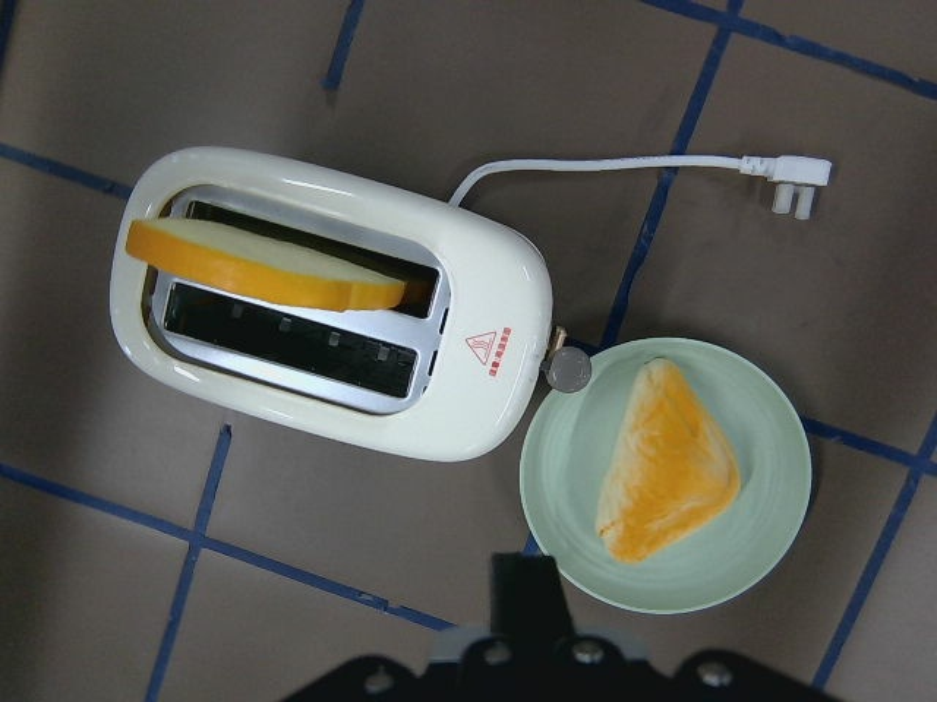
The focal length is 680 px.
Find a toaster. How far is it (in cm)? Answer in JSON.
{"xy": [428, 379], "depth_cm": 33.9}
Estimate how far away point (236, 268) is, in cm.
24.6
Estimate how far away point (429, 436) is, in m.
0.342
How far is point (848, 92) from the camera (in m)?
0.447
